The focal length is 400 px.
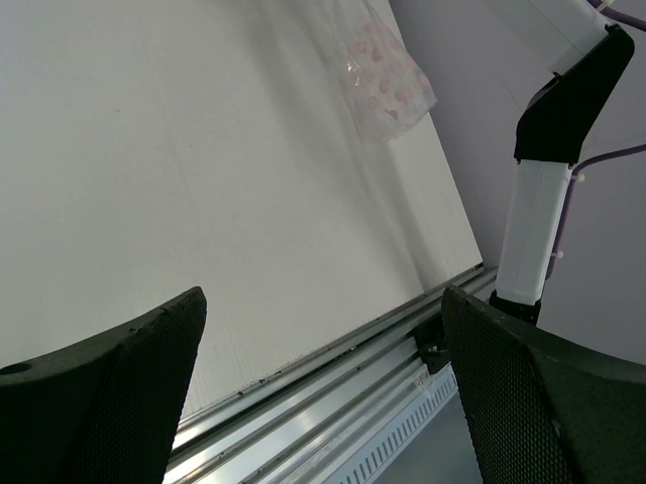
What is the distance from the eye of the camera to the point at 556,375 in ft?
0.24

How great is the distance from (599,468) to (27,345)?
303 millimetres

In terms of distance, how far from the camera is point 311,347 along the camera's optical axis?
42.3 centimetres

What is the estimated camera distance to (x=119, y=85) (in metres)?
0.34

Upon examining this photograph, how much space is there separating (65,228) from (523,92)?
0.81 m

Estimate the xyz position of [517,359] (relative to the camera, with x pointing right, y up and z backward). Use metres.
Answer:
(0.043, -0.026, -0.089)

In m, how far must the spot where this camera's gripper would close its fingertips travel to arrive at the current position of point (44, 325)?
0.22

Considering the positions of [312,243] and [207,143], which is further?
[312,243]

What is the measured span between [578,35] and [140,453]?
0.45m

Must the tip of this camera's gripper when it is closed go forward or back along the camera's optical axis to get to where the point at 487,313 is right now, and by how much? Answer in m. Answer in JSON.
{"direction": "back", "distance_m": 0.038}

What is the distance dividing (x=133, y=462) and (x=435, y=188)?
0.71 metres

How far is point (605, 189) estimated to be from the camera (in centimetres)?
71.7

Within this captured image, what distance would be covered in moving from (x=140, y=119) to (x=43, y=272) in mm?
157

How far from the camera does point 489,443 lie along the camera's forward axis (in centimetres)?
10.5

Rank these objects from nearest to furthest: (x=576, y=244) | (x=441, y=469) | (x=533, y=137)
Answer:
(x=533, y=137) → (x=441, y=469) → (x=576, y=244)

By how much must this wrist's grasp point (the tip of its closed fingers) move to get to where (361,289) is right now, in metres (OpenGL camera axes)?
(0.047, -0.040, -0.360)

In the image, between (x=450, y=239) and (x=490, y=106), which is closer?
(x=450, y=239)

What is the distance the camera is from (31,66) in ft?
0.97

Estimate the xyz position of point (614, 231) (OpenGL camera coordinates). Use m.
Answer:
(0.530, 0.026, -0.719)

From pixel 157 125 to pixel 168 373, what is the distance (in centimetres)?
30.8

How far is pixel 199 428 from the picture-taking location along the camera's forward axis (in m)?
0.32

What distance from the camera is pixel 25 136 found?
28.1 cm

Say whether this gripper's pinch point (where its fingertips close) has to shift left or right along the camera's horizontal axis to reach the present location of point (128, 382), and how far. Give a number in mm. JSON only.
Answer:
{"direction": "left", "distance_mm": 44}

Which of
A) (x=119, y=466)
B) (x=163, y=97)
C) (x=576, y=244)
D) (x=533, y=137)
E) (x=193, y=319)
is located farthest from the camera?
(x=576, y=244)

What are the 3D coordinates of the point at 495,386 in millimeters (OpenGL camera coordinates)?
(43, -36, -101)

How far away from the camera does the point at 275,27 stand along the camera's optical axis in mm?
521

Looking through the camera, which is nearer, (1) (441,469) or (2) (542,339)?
(2) (542,339)
